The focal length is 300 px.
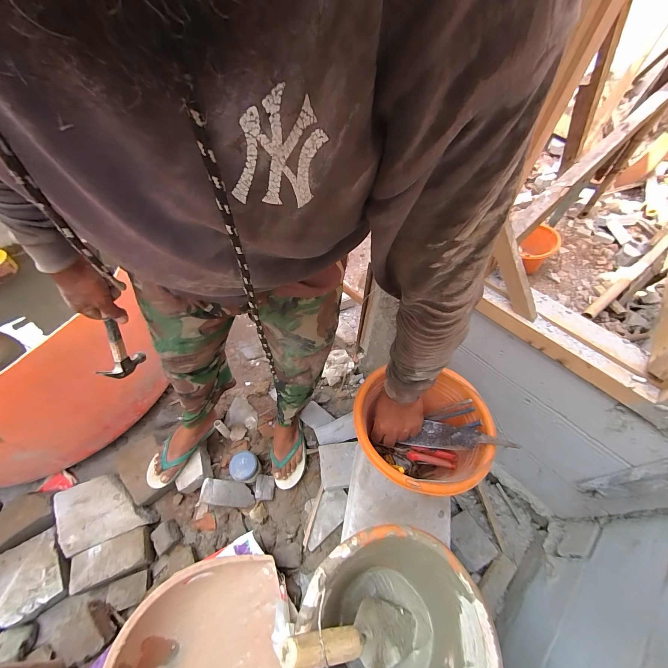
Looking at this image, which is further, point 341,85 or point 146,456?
point 146,456

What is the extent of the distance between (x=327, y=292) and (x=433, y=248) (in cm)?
30.8

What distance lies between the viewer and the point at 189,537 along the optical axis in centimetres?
98.8

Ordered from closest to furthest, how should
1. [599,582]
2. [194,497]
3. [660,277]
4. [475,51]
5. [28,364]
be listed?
[475,51] → [599,582] → [28,364] → [194,497] → [660,277]

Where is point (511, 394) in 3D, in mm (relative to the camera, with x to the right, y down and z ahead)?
(449, 153, 764)

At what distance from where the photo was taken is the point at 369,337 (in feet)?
3.576

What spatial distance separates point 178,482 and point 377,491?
74.0cm

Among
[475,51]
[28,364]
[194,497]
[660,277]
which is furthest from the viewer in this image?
[660,277]

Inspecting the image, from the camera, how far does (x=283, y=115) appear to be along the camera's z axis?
165 millimetres

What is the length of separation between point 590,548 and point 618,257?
66.88 inches

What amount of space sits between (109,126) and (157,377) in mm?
1190

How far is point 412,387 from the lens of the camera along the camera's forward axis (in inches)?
20.31

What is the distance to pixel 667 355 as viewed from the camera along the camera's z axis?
511 millimetres

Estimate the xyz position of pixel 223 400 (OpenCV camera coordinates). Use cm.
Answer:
(-45.4, 27.3, 124.5)

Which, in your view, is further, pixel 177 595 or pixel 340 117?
pixel 177 595

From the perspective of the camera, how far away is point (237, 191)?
198mm

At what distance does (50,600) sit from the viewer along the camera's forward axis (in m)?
0.878

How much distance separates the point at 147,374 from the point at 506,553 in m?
1.344

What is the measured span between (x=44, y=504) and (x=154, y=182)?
4.585 ft

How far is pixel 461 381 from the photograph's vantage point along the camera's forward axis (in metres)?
0.614

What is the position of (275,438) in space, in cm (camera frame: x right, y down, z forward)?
(-21.1, 37.8, 109.2)

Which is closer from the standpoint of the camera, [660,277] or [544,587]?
[544,587]

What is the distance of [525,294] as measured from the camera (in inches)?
23.48
